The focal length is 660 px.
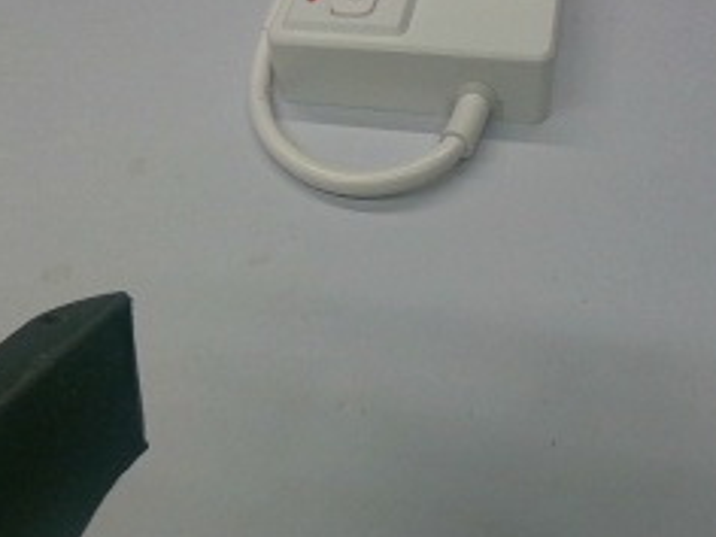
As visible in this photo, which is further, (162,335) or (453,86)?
(453,86)

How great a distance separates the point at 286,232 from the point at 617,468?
0.104 meters

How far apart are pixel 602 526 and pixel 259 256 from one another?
10.8 cm

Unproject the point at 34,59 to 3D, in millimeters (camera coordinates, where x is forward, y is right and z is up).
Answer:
(249, -120, 78)

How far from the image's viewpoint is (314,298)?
0.568 ft

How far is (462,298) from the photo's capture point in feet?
0.550

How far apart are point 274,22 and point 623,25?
11.7 centimetres

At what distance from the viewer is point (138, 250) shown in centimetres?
19.0

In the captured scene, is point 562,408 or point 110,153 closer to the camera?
point 562,408

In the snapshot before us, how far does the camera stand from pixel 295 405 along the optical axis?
0.157 m

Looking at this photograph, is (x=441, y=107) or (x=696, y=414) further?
(x=441, y=107)

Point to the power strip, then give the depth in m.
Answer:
(426, 4), 0.198 m

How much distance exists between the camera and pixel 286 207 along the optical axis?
19.3 centimetres

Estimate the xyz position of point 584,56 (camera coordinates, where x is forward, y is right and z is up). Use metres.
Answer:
(0.214, 0.074, 0.070)

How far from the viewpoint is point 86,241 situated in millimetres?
194

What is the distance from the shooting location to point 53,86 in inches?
9.39

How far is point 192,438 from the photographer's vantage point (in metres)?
0.156

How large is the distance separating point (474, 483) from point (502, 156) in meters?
0.097
